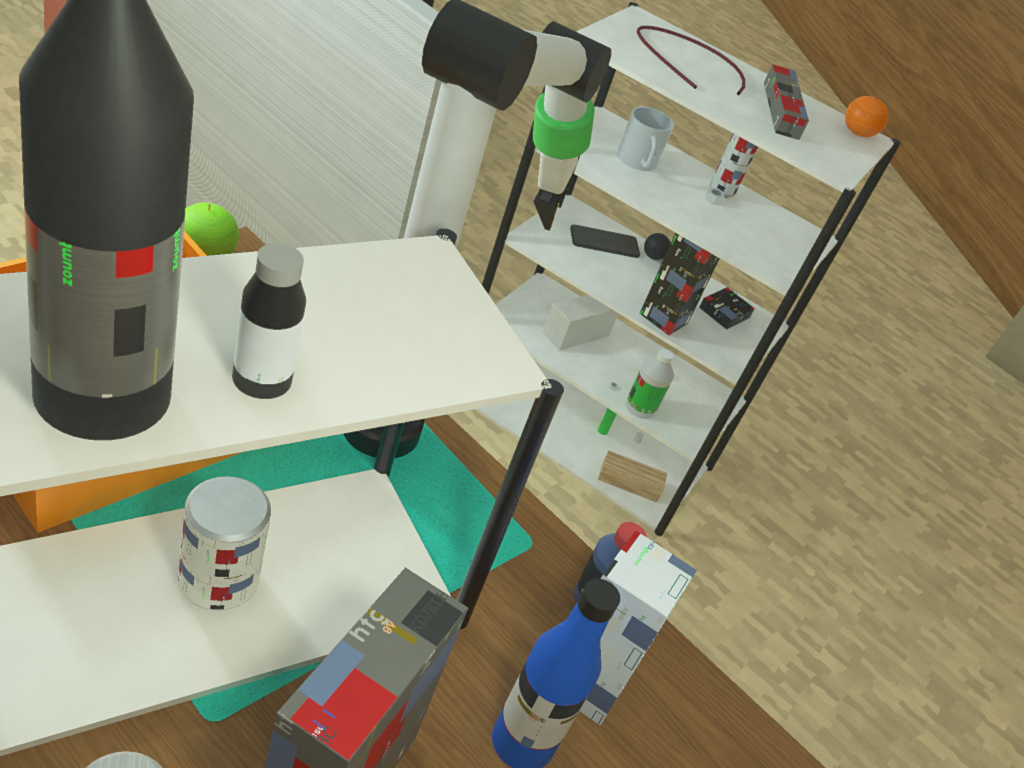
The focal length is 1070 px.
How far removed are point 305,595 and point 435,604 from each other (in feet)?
0.828

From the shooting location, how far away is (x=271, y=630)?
3.258ft

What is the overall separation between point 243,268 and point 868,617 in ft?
5.982

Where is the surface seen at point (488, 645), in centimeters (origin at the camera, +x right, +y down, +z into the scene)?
(-2.3, 25.7, 105.6)

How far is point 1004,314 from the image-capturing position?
11.121ft

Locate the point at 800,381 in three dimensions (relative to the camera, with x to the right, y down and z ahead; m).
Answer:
(0.763, -0.007, 2.838)

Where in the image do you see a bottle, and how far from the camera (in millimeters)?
[270,323], 715 millimeters

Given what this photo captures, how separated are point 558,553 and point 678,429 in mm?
1089

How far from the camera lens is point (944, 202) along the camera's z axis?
3.705 meters

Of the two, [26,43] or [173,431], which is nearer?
[173,431]

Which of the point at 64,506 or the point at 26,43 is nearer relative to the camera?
the point at 64,506

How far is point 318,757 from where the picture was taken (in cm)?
73.0

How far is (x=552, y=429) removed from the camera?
7.991 ft

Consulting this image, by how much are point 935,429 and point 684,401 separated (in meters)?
0.944

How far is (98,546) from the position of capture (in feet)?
3.310

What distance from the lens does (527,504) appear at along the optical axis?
120.6 centimetres

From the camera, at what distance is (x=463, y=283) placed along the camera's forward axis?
3.028 feet

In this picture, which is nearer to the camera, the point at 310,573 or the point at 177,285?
the point at 177,285
